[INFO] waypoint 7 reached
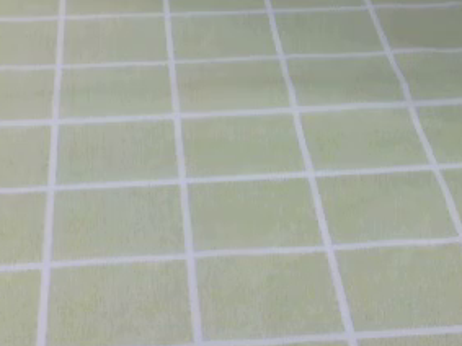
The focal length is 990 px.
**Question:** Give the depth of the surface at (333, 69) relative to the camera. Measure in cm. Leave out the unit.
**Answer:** 43.2

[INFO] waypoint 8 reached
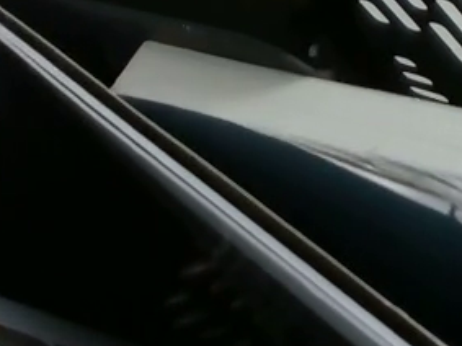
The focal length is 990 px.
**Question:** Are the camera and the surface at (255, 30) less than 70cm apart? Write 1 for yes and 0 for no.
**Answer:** 1

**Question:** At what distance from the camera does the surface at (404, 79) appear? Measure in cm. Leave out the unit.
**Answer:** 39.6

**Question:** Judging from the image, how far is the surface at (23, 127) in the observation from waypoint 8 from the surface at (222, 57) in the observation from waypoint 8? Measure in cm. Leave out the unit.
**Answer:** 6.7

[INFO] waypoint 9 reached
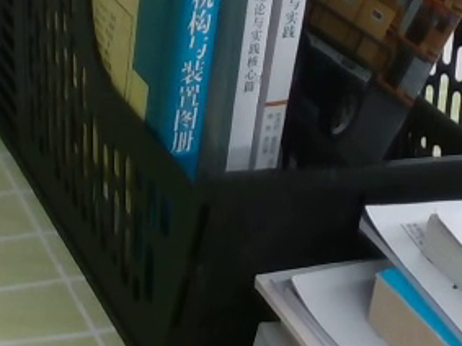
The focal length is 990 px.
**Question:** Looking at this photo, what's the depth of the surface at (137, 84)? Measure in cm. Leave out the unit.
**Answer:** 43.8

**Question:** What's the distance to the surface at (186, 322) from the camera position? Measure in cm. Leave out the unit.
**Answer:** 43.1

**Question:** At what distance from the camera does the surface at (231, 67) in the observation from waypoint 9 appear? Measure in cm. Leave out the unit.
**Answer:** 43.6

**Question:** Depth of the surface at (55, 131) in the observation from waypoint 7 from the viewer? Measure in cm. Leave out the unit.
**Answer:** 39.8

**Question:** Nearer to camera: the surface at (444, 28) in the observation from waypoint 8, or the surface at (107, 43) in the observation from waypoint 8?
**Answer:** surface at (107, 43) in the observation from waypoint 8

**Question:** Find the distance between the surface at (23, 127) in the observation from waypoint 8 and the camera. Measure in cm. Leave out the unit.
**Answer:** 26.5

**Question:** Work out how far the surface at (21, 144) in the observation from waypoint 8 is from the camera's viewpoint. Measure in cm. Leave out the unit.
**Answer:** 26.7

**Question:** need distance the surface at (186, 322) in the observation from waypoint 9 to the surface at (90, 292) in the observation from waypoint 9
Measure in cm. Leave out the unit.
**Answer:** 8.1

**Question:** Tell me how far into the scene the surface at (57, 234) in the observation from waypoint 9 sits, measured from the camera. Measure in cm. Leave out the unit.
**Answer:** 53.1

